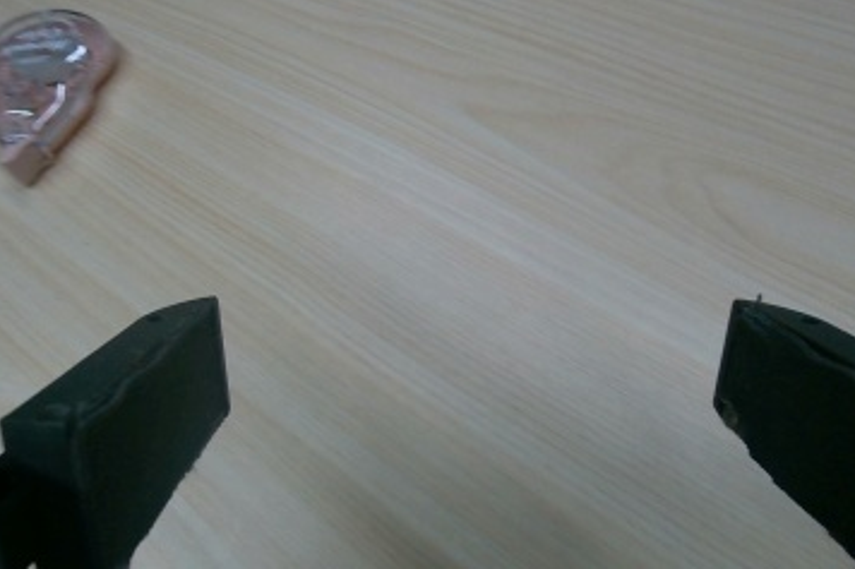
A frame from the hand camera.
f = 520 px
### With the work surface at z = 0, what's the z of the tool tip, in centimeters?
Approx. 4.2 centimeters.

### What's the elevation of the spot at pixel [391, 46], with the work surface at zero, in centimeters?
Approx. 0.0 centimeters.

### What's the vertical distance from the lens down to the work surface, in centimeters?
Approx. 14.2 centimeters.

